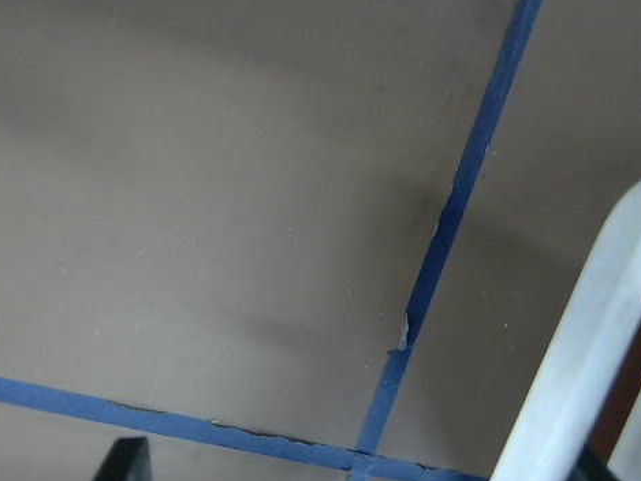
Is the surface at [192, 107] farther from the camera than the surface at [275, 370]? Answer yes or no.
no
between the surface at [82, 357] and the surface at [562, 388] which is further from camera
Probably the surface at [82, 357].
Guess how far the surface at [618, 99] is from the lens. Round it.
Around 11 in.
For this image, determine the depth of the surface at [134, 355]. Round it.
Around 10 in.
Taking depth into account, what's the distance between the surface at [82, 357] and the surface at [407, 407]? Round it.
That's roughly 6 in.
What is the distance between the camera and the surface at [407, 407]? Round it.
Estimated at 11 in.
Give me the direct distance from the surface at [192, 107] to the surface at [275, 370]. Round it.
4 in
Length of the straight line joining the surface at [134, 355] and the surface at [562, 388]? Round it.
Close to 6 in.
